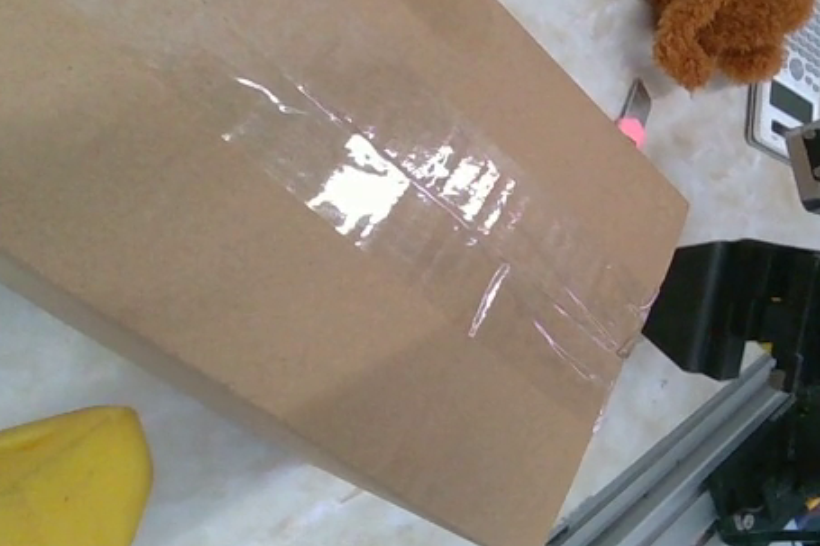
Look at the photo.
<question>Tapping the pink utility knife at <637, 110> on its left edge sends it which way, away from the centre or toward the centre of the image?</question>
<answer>away from the centre</answer>
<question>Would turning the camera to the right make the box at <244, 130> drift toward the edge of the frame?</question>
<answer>yes</answer>
